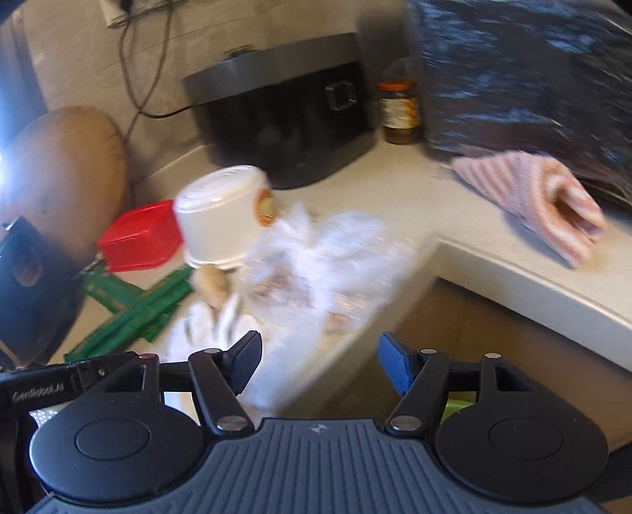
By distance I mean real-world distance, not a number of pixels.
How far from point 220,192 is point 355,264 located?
174mm

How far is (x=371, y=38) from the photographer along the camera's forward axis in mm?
453

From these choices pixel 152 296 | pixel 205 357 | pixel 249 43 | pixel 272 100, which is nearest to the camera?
pixel 205 357

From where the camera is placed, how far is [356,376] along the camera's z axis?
0.25m

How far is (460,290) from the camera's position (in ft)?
1.04

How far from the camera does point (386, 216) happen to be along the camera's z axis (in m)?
0.34

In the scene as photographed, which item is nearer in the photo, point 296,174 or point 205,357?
point 205,357

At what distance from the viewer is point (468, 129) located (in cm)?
31.8

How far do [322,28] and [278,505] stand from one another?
0.70 meters

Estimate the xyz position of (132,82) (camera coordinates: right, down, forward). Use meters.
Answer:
(-0.397, -0.392, 0.441)

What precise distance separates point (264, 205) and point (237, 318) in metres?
0.13

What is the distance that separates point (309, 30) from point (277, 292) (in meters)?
0.59

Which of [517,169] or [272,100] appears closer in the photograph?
[517,169]

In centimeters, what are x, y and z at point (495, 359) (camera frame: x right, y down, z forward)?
(5.6, 3.0, 8.0)

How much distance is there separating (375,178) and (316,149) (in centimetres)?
9.5

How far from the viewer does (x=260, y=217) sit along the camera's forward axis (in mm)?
317

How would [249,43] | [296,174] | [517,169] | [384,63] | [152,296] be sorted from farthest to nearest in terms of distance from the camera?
1. [249,43]
2. [384,63]
3. [296,174]
4. [152,296]
5. [517,169]

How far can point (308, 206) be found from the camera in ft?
1.28

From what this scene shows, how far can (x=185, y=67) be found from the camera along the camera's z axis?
50.7 cm

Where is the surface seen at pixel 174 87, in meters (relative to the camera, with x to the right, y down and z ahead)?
(-0.326, -0.401, 0.513)

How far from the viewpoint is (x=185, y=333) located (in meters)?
0.27

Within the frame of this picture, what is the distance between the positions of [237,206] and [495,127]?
32.0cm

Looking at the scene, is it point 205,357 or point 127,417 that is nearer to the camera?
point 127,417
